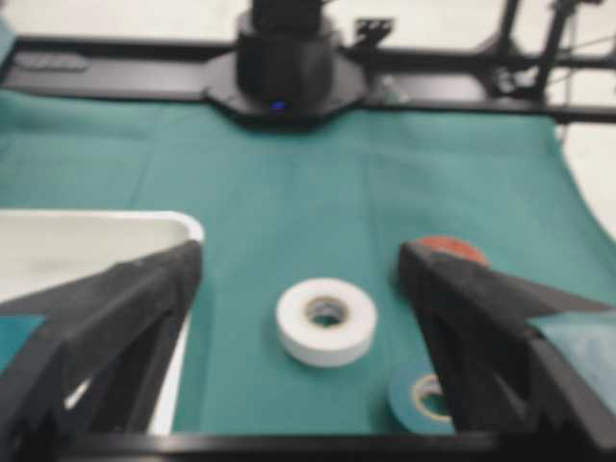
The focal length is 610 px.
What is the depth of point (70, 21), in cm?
312.6
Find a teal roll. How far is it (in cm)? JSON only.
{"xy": [416, 397], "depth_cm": 42.1}
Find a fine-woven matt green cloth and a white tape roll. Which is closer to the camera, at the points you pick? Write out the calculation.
Fine-woven matt green cloth: at (321, 202), depth ≈ 63.0 cm
White tape roll: at (325, 317), depth ≈ 50.3 cm
Depths: 50.3 < 63.0
Closer: white tape roll
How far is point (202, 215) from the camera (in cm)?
60.5
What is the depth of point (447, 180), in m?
0.67
